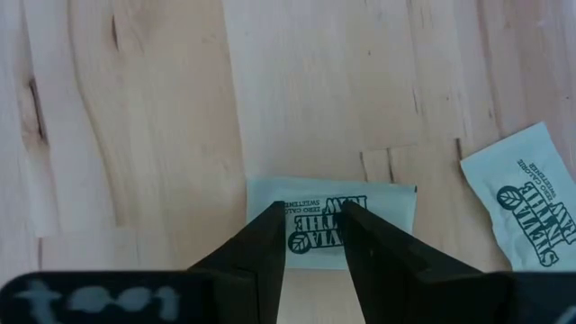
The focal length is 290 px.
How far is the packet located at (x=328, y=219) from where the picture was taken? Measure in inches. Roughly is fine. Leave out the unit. 4
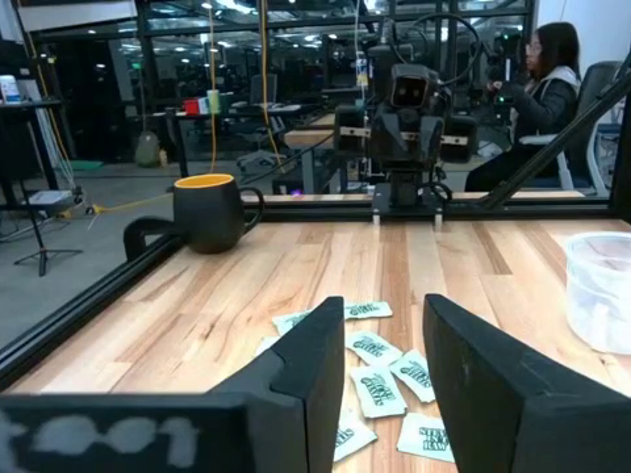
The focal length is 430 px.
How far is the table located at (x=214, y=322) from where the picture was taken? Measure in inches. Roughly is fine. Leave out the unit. 19
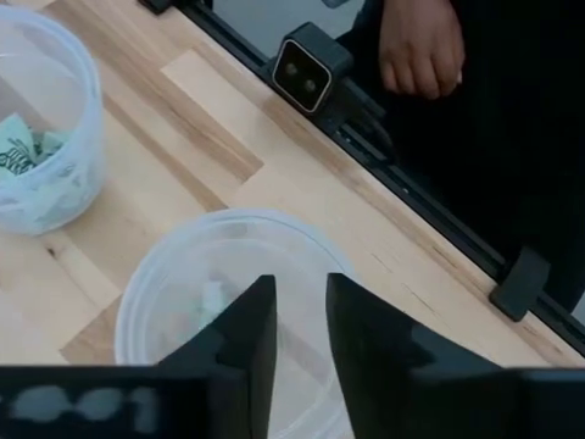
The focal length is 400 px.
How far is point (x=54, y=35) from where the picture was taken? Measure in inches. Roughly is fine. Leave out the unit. 7
